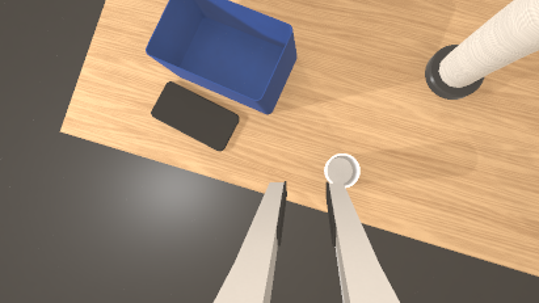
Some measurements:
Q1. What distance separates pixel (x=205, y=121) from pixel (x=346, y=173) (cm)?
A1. 26.3 centimeters

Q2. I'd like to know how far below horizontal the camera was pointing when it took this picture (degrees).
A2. 80°

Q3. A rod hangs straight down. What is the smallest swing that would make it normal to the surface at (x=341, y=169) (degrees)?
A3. 0°

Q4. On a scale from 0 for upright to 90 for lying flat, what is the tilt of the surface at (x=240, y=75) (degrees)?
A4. 90°

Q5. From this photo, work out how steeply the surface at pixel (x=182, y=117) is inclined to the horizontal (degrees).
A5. 0°

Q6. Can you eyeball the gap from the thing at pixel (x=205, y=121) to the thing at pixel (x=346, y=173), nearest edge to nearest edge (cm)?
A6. 17.0 centimeters

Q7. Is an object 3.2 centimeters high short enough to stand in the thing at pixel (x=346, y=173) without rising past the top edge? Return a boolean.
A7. true

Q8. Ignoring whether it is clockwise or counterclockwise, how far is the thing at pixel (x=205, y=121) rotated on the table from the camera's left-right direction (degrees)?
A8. 28°

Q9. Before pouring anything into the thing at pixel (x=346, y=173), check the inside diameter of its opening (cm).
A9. 4.5 centimeters

